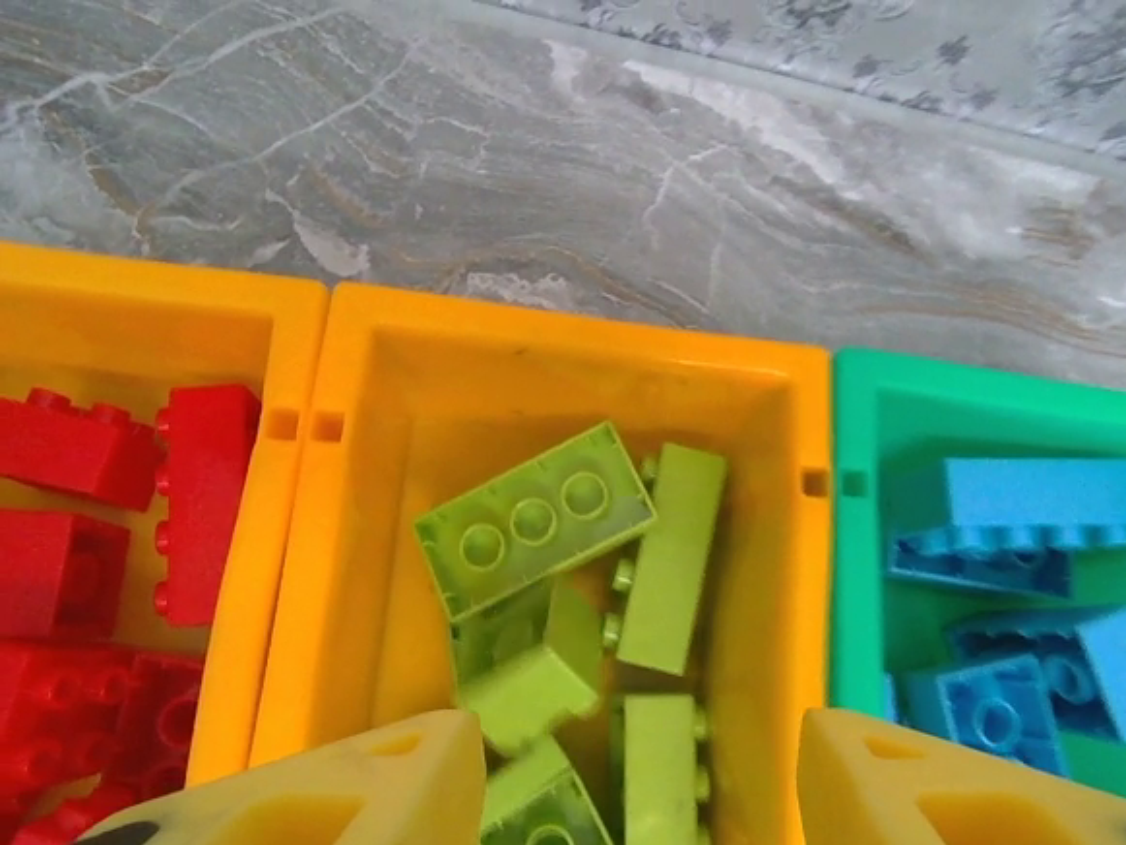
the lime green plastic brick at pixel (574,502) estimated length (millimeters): 63
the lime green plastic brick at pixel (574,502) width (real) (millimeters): 31
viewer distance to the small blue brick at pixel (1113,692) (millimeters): 193
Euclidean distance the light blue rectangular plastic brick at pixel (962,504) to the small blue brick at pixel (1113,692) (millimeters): 60
